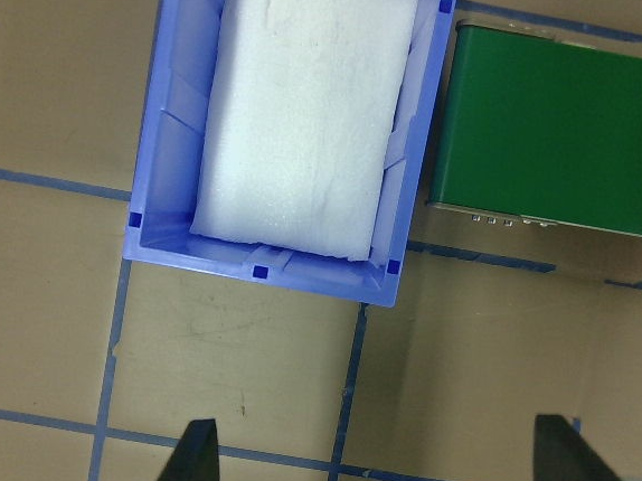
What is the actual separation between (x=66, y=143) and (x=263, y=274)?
271 millimetres

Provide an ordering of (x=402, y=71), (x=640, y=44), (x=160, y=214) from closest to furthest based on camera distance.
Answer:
1. (x=160, y=214)
2. (x=402, y=71)
3. (x=640, y=44)

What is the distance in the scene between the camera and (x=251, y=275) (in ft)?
1.24

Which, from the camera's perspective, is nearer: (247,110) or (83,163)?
(247,110)

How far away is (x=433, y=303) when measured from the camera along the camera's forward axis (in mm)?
520

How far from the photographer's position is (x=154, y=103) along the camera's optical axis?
36.9cm

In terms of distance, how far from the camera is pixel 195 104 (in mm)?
441

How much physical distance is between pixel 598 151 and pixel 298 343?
328mm

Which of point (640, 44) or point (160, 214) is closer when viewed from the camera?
point (160, 214)

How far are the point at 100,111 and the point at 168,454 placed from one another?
348 mm

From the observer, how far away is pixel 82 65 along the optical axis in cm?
50.3

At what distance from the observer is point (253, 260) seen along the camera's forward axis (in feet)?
1.32

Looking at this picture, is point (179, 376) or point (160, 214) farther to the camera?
point (179, 376)

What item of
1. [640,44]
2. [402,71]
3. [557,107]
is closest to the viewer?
[557,107]

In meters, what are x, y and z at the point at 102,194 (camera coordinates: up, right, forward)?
(0.045, -0.213, 0.511)

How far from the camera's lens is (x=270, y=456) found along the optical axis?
0.53 metres

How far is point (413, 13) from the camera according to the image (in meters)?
0.47

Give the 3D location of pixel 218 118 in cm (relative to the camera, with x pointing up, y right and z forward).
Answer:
(11.2, -9.3, 47.5)

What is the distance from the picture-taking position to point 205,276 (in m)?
0.52

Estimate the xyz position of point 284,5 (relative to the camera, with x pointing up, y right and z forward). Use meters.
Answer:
(0.212, -0.033, 0.470)

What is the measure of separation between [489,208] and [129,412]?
40.1 cm

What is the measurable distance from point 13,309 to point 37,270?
4.6 cm

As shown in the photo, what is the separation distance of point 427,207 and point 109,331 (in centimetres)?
34.0
